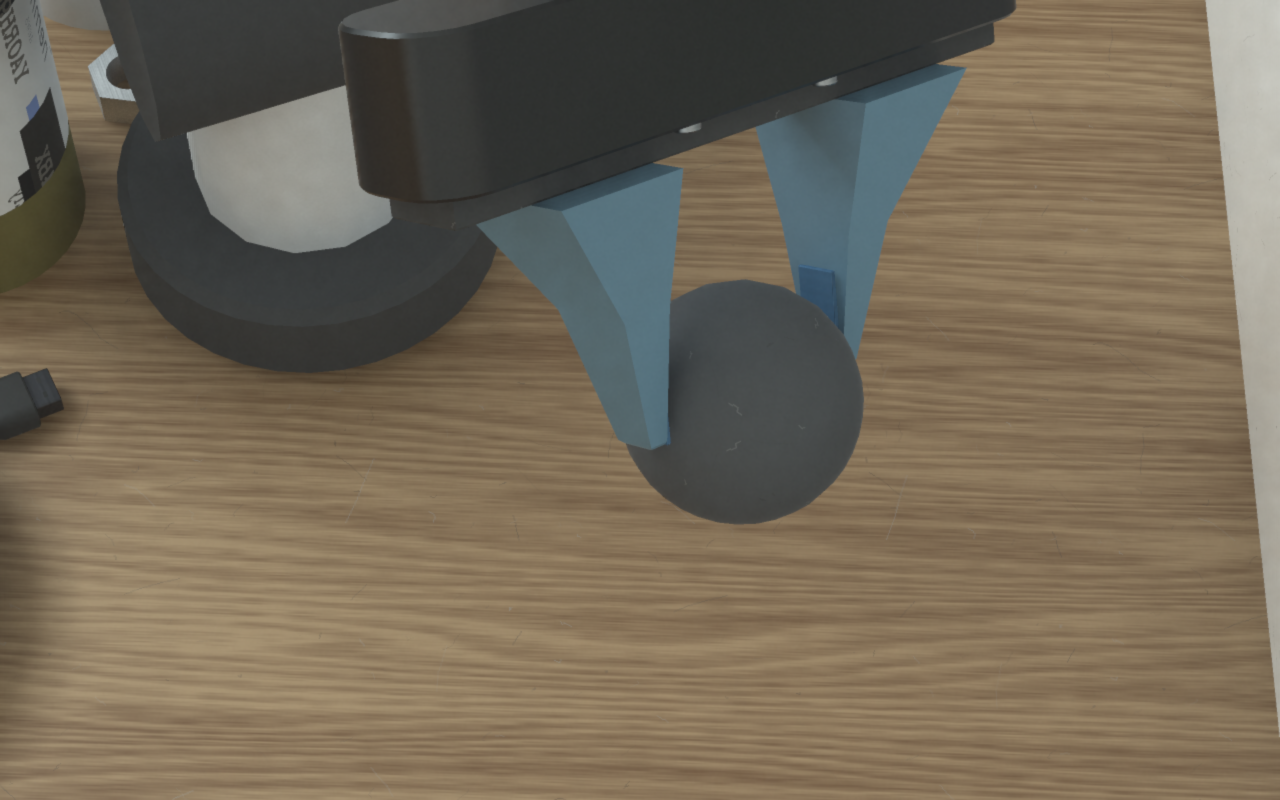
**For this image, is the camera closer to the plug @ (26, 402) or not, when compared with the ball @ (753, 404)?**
No

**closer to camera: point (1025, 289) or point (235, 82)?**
Point (235, 82)

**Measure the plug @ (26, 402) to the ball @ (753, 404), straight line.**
Approx. 0.497 metres

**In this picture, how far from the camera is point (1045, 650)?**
Approx. 0.919 metres

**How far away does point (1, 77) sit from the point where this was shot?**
Approx. 0.910 metres

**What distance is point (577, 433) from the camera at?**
Approx. 0.961 metres

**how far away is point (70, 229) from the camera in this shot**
Approx. 0.995 metres

